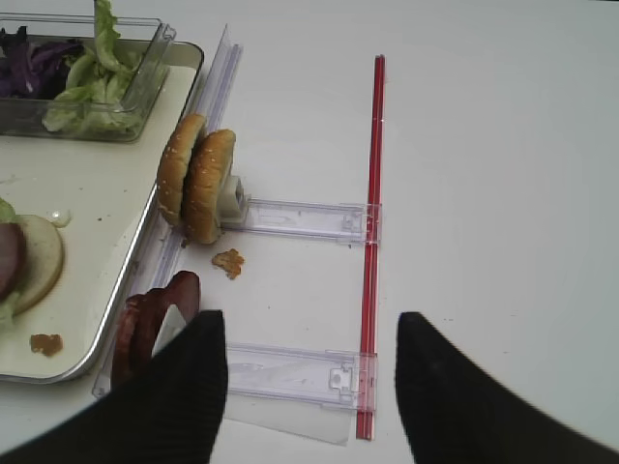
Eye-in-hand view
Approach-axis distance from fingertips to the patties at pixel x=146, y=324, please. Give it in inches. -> 6 inches
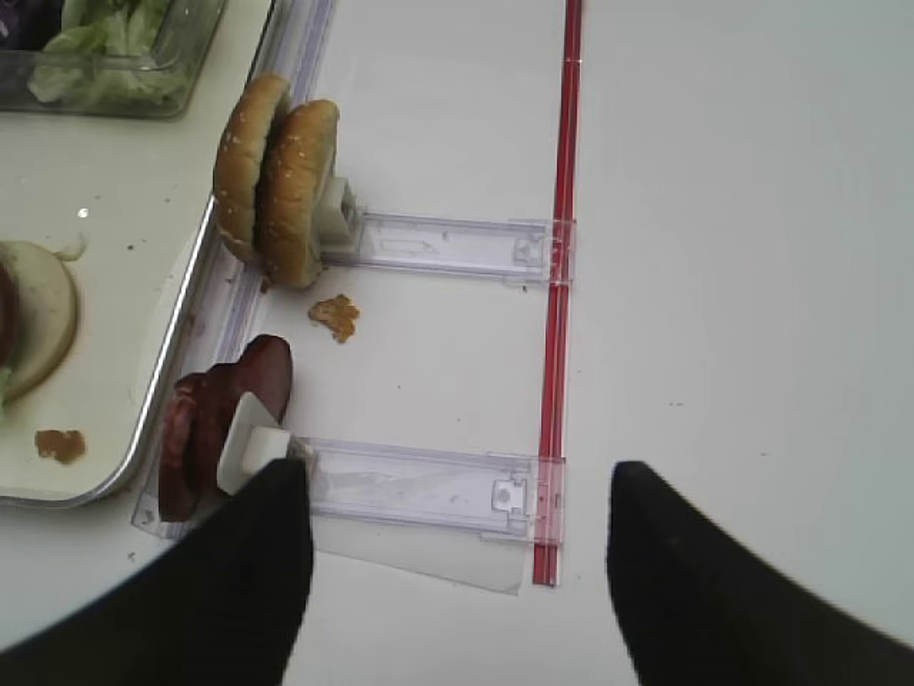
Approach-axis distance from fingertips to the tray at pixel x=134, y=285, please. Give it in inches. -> 10 inches
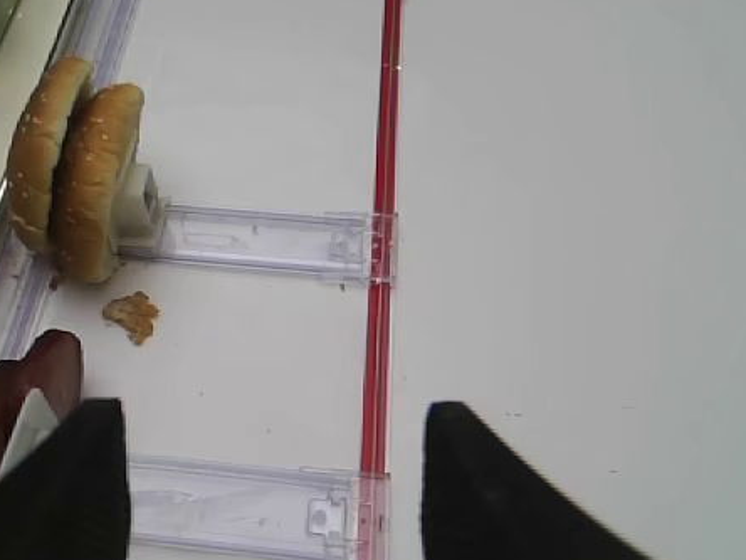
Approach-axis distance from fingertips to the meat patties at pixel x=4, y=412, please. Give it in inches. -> 6 inches
